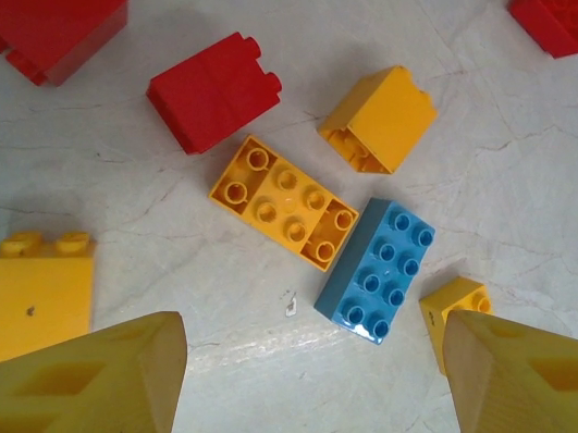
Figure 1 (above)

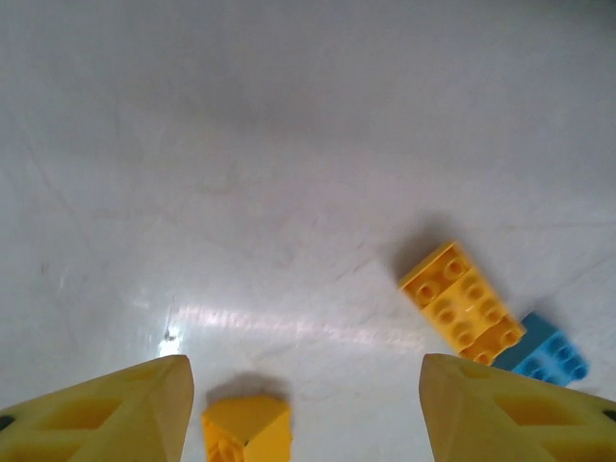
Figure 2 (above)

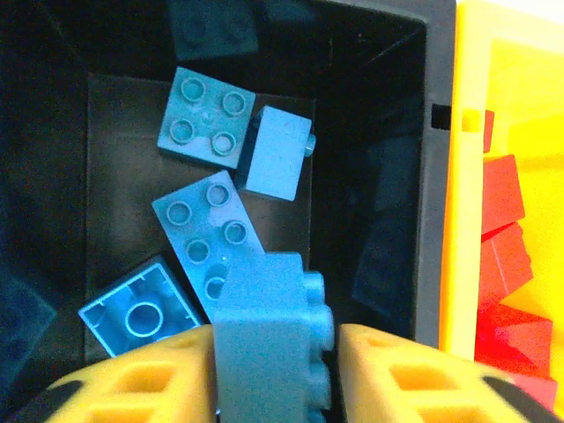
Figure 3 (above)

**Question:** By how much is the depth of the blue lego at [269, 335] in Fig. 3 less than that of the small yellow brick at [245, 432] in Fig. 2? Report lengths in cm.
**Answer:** 10.1

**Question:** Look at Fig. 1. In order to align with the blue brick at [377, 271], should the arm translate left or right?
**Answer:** right

